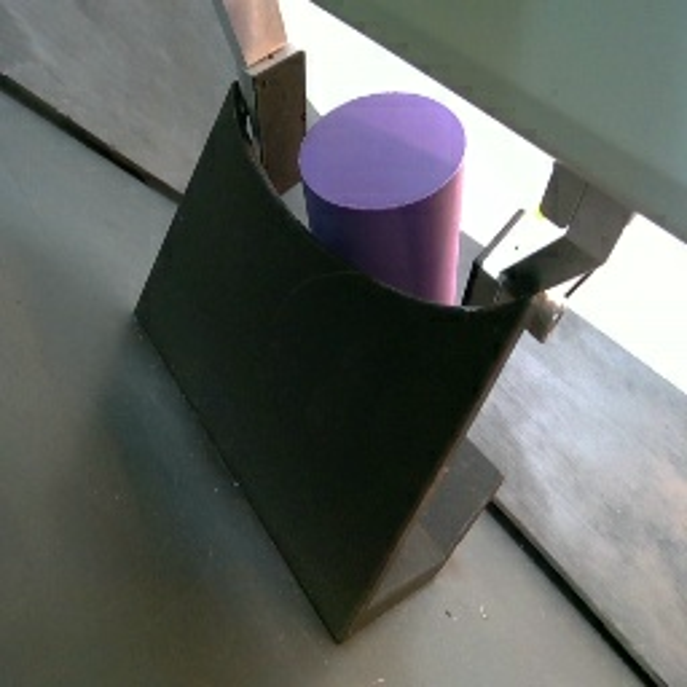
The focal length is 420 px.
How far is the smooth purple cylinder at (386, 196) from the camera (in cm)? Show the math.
Real span ≈ 4.4 cm
Edge pixels: (304, 191), (459, 201)
Span in the image = √((459 - 304)² + (201 - 191)²) = 155 px
Depth = focal length × real span / span in the image = 420 × 4.4 / 155 = 11.9 cm
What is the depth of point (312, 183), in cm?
11.9
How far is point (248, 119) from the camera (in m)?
0.15
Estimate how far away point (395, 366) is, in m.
0.10
